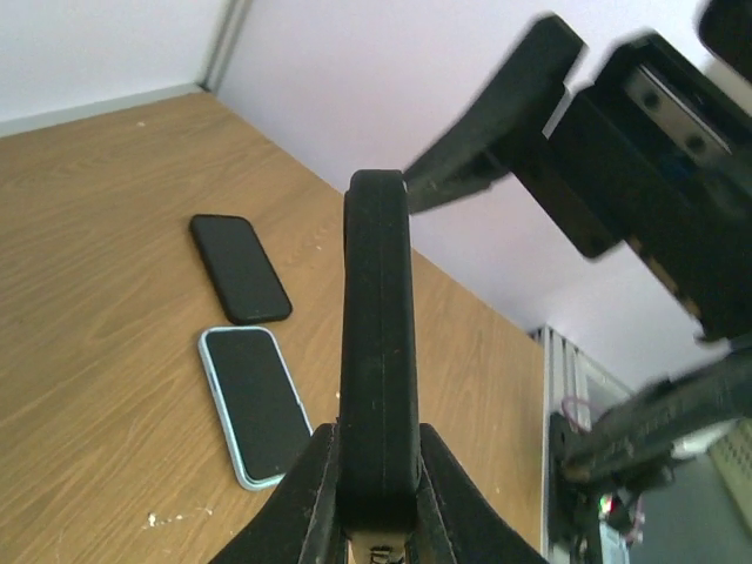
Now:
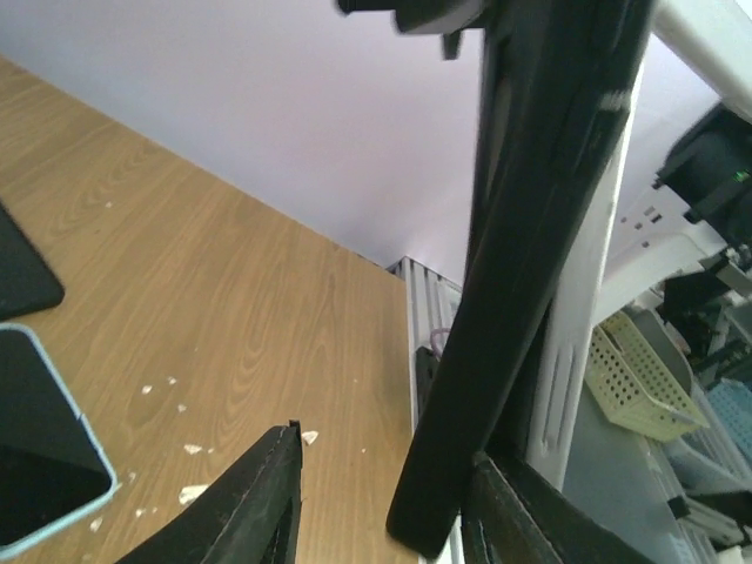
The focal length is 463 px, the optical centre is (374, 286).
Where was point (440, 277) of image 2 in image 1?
[577, 350]
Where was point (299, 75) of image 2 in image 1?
hidden
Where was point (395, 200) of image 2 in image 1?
[544, 272]
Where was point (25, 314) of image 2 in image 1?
[267, 321]
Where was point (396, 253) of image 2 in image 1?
[537, 320]
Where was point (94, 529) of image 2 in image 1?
hidden
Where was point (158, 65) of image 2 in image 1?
[364, 142]
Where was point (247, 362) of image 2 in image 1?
hidden
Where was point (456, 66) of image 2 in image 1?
hidden
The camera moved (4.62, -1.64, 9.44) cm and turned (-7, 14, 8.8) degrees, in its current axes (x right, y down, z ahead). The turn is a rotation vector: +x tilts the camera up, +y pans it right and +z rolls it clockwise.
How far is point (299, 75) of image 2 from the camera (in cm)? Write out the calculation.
Same point in image 1: hidden, so can't triangulate
Depth by eye ≈ 60.1 cm
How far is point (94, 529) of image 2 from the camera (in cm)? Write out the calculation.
Same point in image 1: hidden, so can't triangulate
Depth by eye ≈ 28.9 cm
